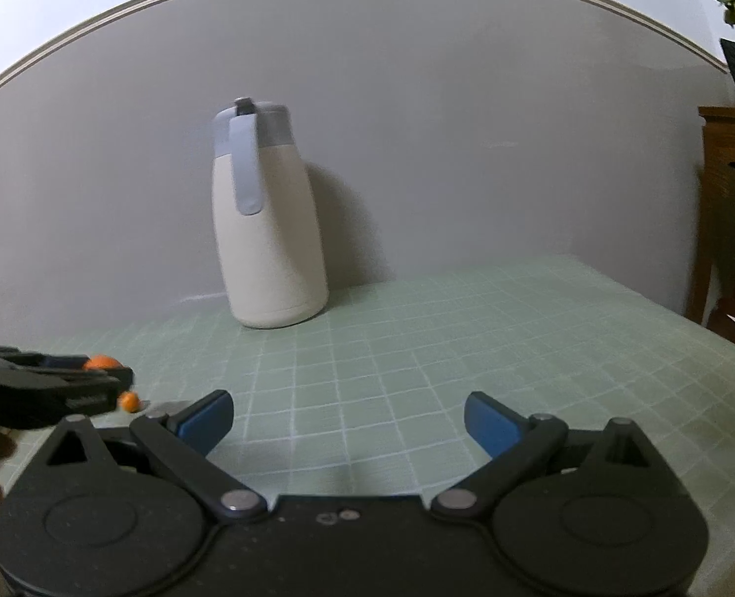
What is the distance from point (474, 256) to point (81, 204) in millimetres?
662

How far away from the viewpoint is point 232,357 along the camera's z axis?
1.215 ft

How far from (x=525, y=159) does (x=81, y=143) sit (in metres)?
0.74

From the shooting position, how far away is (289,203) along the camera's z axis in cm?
39.5

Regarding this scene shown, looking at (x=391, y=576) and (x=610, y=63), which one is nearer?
(x=391, y=576)

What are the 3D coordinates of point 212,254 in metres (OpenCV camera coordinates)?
(-0.234, -0.069, 0.523)

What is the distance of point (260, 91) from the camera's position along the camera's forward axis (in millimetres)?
459

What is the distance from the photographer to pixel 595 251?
598mm

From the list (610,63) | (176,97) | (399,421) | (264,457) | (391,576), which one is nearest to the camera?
(391,576)

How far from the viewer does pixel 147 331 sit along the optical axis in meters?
0.46

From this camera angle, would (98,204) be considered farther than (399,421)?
Yes

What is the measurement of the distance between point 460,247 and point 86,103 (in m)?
0.67

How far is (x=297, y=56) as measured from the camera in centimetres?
44.9

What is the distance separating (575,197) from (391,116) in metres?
0.35

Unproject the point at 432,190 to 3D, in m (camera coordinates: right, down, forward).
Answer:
(0.099, -0.163, 0.533)

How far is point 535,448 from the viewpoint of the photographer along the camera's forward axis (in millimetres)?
73

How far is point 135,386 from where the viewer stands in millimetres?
320
